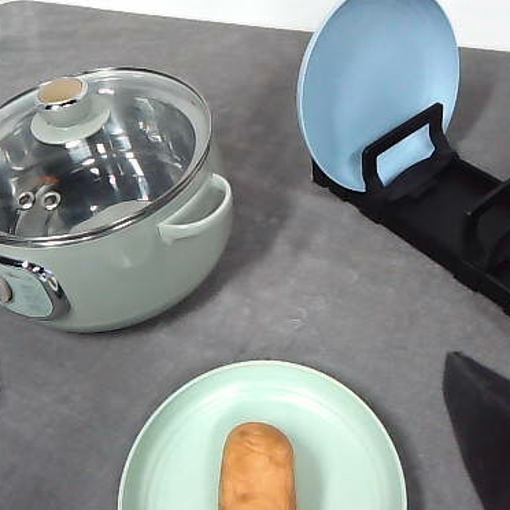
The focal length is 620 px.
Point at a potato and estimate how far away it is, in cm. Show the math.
Location: (257, 484)
Endpoints: (220, 489), (295, 489)
Apparent span = 295 - 220 = 75 px
True span ≈ 5.0 cm
Depth = focal length * true span / apparent span = 620 * 5.0 / 75 = 41.3 cm
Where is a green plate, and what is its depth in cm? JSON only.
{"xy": [169, 476], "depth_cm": 46.6}
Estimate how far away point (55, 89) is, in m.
0.521
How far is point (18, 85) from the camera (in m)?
0.920
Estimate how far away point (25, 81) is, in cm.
92.4
